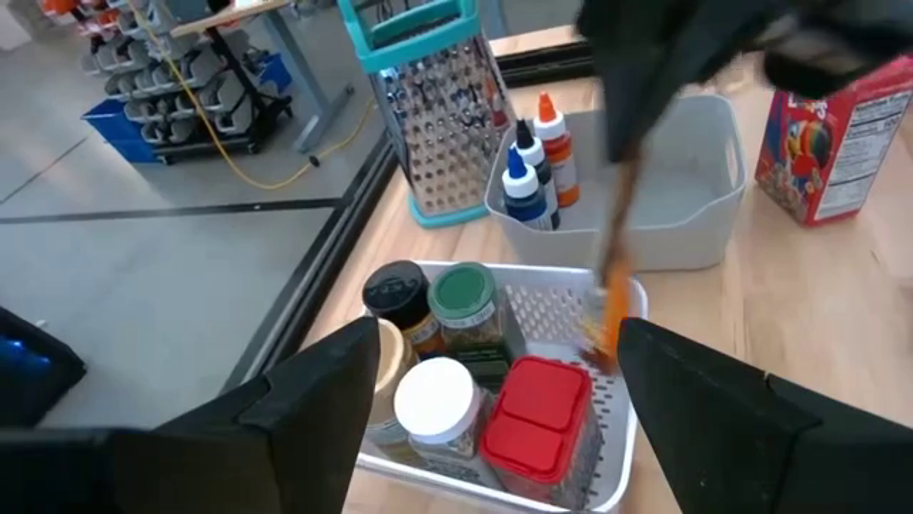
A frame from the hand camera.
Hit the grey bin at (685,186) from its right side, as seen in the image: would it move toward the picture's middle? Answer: Yes
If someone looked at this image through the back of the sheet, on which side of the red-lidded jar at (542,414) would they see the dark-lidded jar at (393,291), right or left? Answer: Right
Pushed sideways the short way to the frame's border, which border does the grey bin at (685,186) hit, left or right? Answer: Right
